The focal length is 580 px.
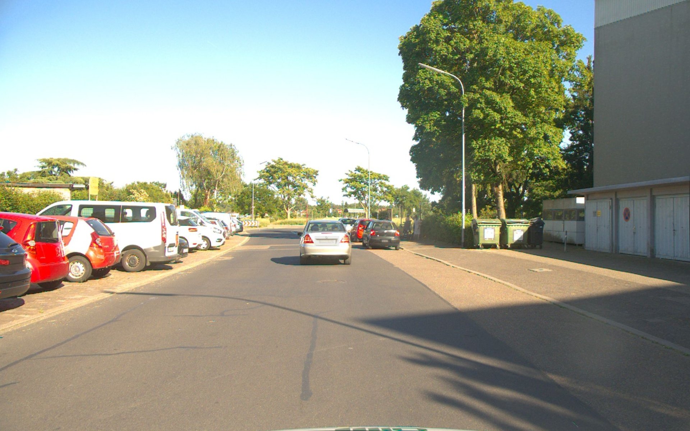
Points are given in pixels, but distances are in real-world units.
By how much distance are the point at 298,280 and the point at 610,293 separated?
7104mm

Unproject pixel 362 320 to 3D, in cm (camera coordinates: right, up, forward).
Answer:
(18, -156, 874)

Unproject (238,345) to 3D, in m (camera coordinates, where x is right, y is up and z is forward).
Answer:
(-1.37, -1.56, 7.11)

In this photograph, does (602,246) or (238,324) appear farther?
(602,246)

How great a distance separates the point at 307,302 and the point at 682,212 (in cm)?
1633

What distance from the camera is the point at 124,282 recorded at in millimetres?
14460

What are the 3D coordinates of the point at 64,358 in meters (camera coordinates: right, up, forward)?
(-3.18, -1.55, 6.44)

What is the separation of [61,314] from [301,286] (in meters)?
5.13

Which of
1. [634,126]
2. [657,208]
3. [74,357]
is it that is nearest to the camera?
[74,357]

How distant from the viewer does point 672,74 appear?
117 feet

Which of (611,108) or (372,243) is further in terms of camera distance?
(611,108)

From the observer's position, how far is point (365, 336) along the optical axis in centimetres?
750

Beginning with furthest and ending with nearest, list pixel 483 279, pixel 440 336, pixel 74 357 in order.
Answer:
pixel 483 279 > pixel 440 336 > pixel 74 357

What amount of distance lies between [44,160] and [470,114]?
33796 mm

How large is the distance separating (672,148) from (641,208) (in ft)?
48.6

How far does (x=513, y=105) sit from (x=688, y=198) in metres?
11.3

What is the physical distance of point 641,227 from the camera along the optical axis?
23.6 metres

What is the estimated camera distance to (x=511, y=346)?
277 inches

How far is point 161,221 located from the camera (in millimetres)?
17047

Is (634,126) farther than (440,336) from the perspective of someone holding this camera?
Yes

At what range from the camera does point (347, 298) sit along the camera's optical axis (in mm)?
11018

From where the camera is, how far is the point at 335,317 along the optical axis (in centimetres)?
888

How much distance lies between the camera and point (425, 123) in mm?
31616
